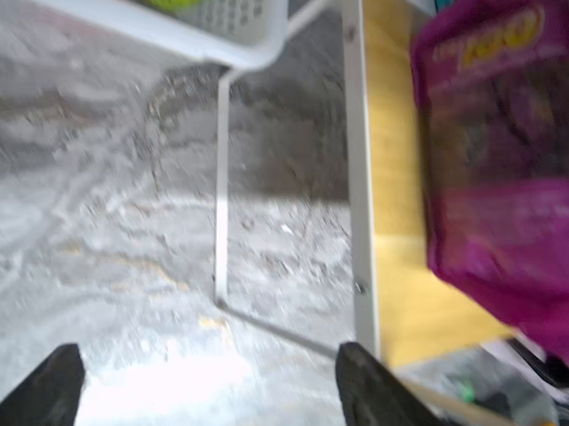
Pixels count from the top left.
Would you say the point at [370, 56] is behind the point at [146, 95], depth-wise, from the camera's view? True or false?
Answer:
False
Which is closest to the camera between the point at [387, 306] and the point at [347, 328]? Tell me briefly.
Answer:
The point at [387, 306] sits closer.
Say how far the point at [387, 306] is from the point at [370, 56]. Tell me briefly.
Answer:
It's about 5.0 inches.
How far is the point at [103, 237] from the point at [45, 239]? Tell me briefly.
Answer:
Straight line: 1.6 inches.
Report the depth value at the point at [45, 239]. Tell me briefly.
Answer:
About 8.0 inches.
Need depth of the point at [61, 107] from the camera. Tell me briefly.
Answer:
It's about 8.3 inches away.
